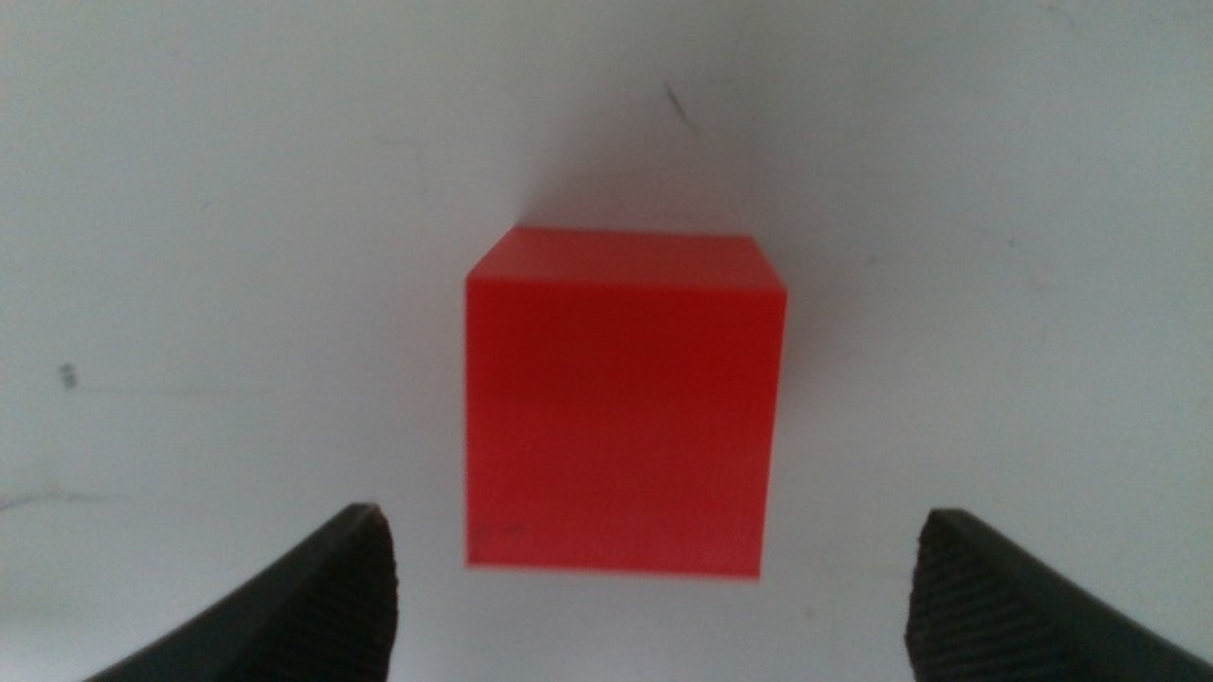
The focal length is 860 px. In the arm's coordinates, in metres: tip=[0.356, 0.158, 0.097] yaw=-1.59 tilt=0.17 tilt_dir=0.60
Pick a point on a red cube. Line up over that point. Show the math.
Red cube: at (626, 321)
Where the gripper would land: (662, 494)
Error right in the image ~ -0.006 m
Error up in the image ~ 0.030 m
Image right, in the arm's axes = (cos(yaw), sin(yaw)) = (cos(-1.59), sin(-1.59)) = (-0.019, -1.000)
Image up, in the arm's axes = (-sin(yaw), cos(yaw)) = (1.000, -0.019)
Move = error right * image right + error up * image up = -0.006 * (-0.019, -1.000) + 0.030 * (1.000, -0.019) = (0.030, 0.005) m
Goal = tip + move = (0.356, 0.158) + (0.030, 0.005) = (0.386, 0.163) m
Length of the move = sqrt(0.030**2 + 0.005**2) = 0.030 m
Lined up to begin with (within 0.02 m)? 0.030 >= 0.02, so no
